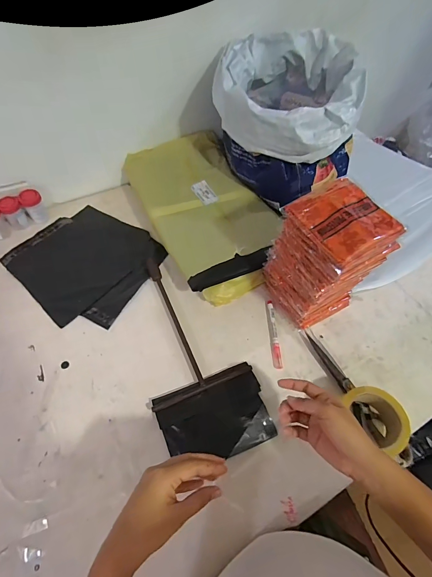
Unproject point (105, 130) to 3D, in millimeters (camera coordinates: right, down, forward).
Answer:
(-268, -382, 745)

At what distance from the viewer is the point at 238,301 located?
63.2cm

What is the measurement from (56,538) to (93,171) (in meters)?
0.73

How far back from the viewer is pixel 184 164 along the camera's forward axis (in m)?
0.78

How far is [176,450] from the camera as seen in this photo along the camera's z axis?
0.48 m

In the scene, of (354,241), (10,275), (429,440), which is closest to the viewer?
(354,241)

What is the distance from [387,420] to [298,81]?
28.84 inches

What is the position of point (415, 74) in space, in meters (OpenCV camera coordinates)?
(0.749, -0.801, 1.152)

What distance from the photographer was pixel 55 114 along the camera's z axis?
2.244 feet

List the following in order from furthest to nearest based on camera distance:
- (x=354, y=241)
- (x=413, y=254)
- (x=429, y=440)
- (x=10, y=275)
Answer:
(x=429, y=440) > (x=413, y=254) > (x=10, y=275) > (x=354, y=241)

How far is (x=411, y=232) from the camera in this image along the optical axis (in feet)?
2.52

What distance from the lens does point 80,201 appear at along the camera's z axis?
30.48 inches

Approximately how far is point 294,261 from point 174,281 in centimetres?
26.6

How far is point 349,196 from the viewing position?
477 mm

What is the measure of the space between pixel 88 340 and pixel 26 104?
0.51 m

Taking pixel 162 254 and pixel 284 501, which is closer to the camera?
pixel 284 501

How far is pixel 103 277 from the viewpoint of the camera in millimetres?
664

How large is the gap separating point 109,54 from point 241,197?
1.386ft

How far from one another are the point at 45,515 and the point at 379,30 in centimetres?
179.4

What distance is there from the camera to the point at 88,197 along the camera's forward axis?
78.1cm

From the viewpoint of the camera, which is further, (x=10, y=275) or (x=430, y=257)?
(x=430, y=257)

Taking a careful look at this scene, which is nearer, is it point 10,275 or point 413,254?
point 10,275

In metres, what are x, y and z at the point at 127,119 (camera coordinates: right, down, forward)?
(-0.217, -0.413, 0.751)
